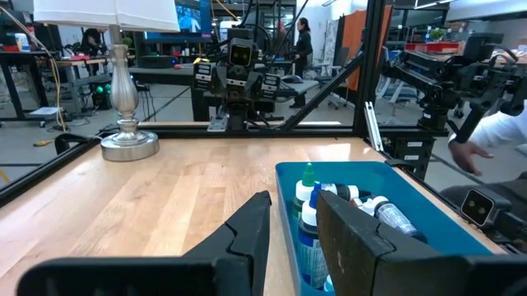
Figure out if the end effector must move up or down in its own image frame to point at the white cap seen at (308, 210). Use a full sentence.

In this camera frame, the fingers aim at the white cap seen at (308, 210) once they move down.

Would the gripper still be short of the small bottle seen at (314, 267) after advancing 3 in in the direction it points? (Y/N)

Y

alignment move for the small bottle seen at (314, 267)? Use a full sentence.

Before approaching the small bottle seen at (314, 267), the arm must first move 1.5 in to the right and 5.9 in down.

Should the hand be moved left or right to match up with the blue tray seen at (370, 175)? Use a full sentence.

Horizontally, the blue tray seen at (370, 175) is offset from the gripper to the right.

What left-right shift would put the TCP in line with the white cap seen at (308, 210)? Use a full sentence.

The off-center distance of the white cap seen at (308, 210) from the gripper centerline is 1.2 in to the right.

If the gripper moves 3 in in the direction it points, is it still short of the white cap seen at (308, 210), or not? (Y/N)

Y

